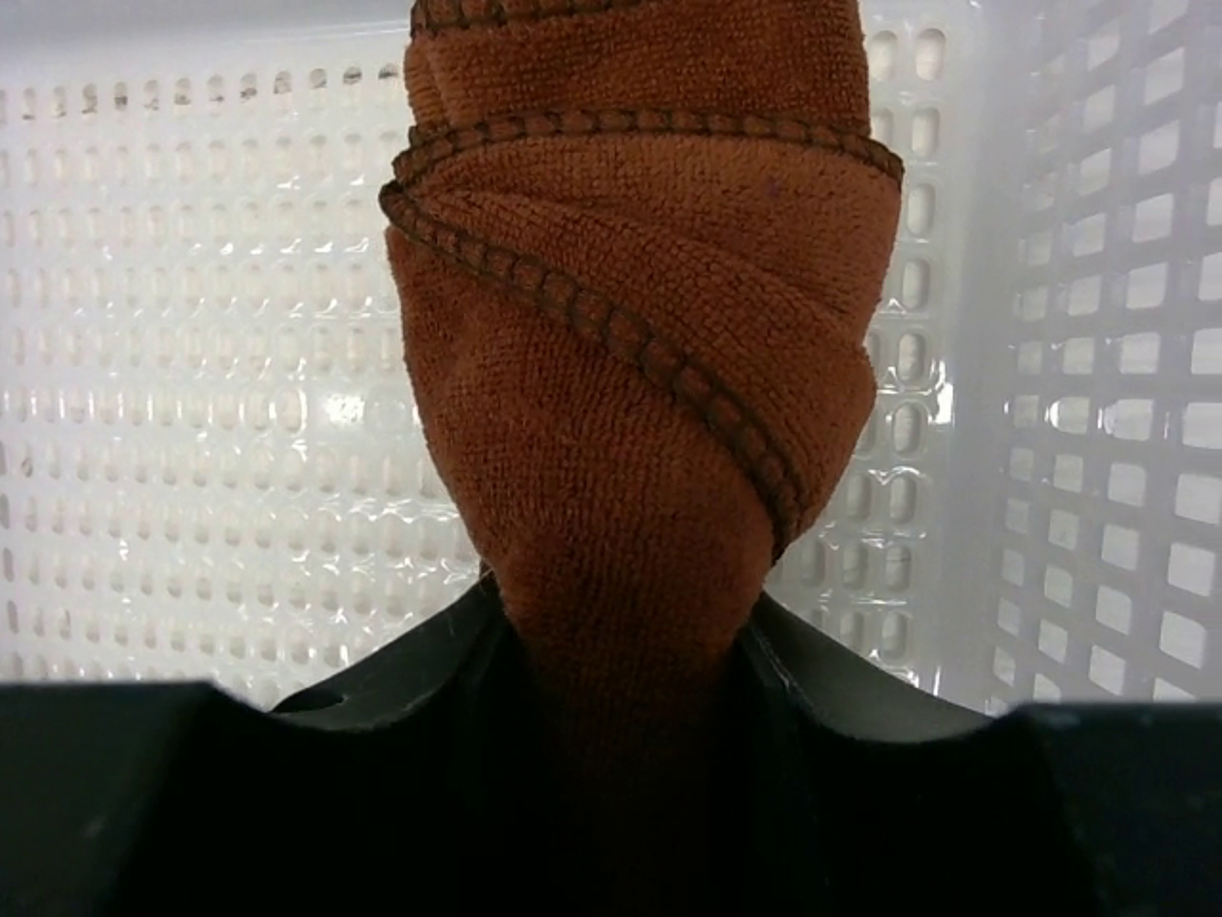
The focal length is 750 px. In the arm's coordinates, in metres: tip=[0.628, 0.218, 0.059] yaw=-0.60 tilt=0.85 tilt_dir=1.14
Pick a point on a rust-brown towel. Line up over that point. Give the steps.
Rust-brown towel: at (642, 195)
Where the gripper would land: (619, 560)
Offset right in the image ≈ 0.014 m
Offset up in the image ≈ 0.053 m
Image right, in the arm's axes = (cos(yaw), sin(yaw)) = (cos(-0.60), sin(-0.60)) = (0.825, -0.565)
Image up, in the arm's axes = (-sin(yaw), cos(yaw)) = (0.565, 0.825)
Move = offset right × image right + offset up × image up = 0.014 × (0.825, -0.565) + 0.053 × (0.565, 0.825) = (0.041, 0.036) m
New position = tip + move = (0.628, 0.218) + (0.041, 0.036) = (0.669, 0.254) m
Distance to move = √(0.041² + 0.036²) = 0.055 m
Already lined up (within 0.02 m)? 0.055 ≥ 0.02, so no
